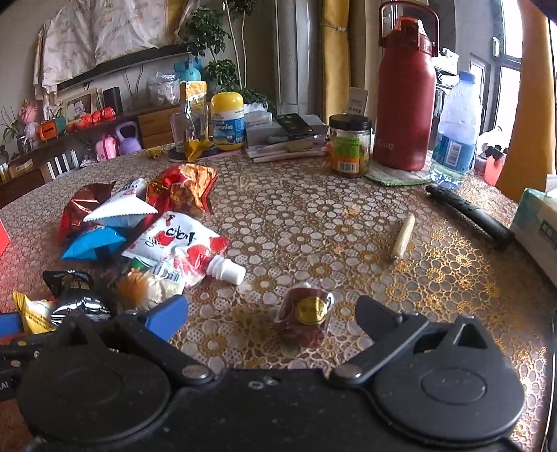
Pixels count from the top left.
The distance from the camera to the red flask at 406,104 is 32.3 cm.
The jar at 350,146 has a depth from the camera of 33.1 cm.
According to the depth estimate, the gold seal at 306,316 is 14.6 cm from the camera.
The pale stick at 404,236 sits 22.7 cm from the camera.
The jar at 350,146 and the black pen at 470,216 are 18.7 cm apart.
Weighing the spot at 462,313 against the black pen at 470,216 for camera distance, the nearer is the spot at 462,313.
